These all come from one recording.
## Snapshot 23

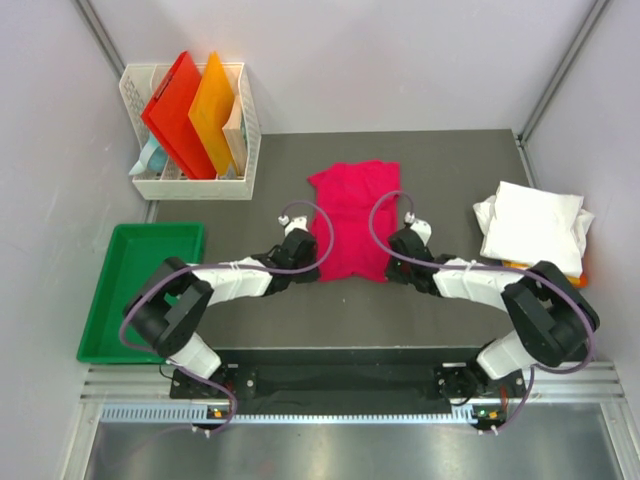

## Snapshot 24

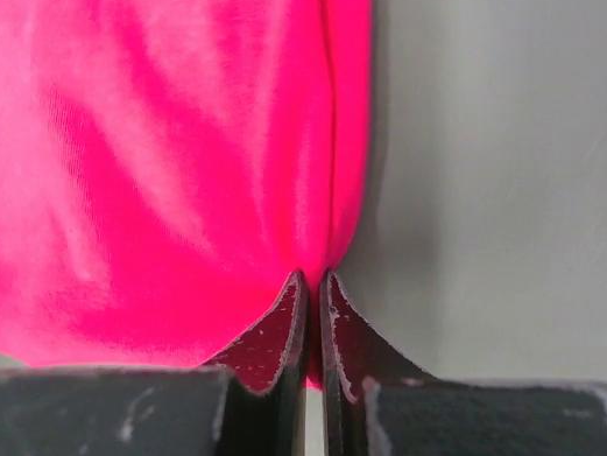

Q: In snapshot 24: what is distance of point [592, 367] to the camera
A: Around 12.8 cm
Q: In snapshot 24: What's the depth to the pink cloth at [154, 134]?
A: Around 14.8 cm
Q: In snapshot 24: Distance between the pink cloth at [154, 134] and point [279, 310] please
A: Around 7.6 cm
